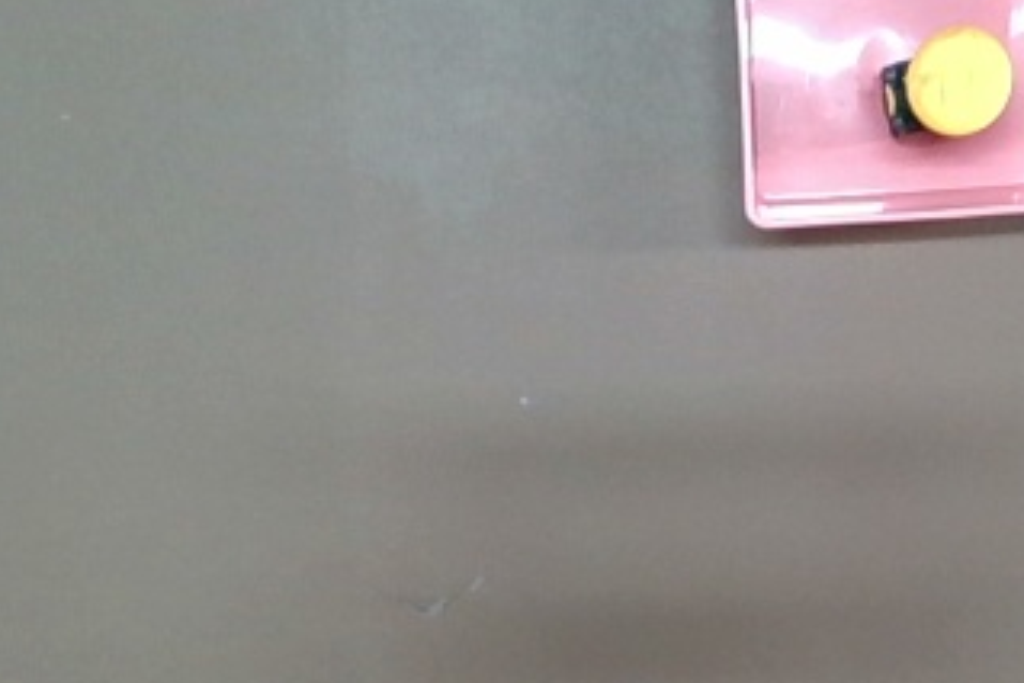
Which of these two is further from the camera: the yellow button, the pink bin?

pink bin

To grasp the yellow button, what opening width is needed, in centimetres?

4.0

